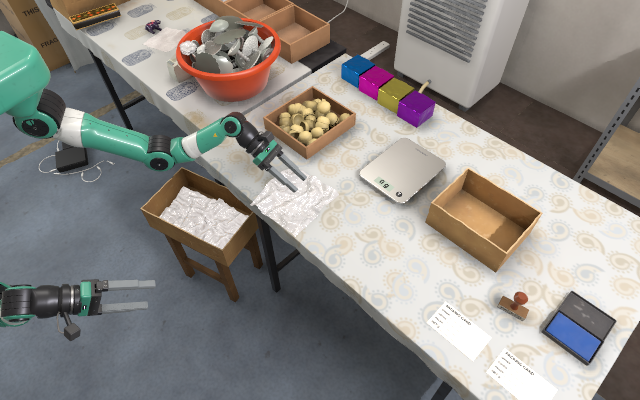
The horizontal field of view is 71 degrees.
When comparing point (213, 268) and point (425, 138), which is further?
point (213, 268)

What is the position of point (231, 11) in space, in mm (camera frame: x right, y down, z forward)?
(-356, -757, 1790)

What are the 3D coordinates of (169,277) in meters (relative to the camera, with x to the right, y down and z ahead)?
(-0.662, 0.341, 1.960)

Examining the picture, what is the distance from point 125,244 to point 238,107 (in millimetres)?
980

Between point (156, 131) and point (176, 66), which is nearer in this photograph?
point (176, 66)

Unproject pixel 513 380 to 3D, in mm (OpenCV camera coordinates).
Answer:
(416, 388, 958)

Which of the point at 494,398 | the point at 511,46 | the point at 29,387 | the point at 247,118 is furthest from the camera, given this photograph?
the point at 511,46

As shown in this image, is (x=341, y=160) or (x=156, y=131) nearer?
(x=341, y=160)

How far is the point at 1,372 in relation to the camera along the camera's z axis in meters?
1.719

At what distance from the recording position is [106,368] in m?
1.721

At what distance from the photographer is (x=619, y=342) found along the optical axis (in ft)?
3.297

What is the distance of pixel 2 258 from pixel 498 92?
277.0 centimetres

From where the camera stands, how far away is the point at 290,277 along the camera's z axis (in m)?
1.949

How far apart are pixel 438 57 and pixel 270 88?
1.275 metres

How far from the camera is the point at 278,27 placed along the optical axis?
1.791m

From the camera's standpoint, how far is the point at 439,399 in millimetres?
1237

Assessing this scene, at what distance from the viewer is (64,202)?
87.83 inches

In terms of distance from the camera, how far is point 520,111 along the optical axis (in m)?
2.584

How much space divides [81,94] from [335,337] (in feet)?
7.156

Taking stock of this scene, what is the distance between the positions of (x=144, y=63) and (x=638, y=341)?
2.197 metres

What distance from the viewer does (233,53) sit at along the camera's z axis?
1.416 metres

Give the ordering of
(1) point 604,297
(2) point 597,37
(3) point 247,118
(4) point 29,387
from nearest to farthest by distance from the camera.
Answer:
(1) point 604,297 < (3) point 247,118 < (4) point 29,387 < (2) point 597,37

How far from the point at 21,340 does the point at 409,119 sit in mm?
1743
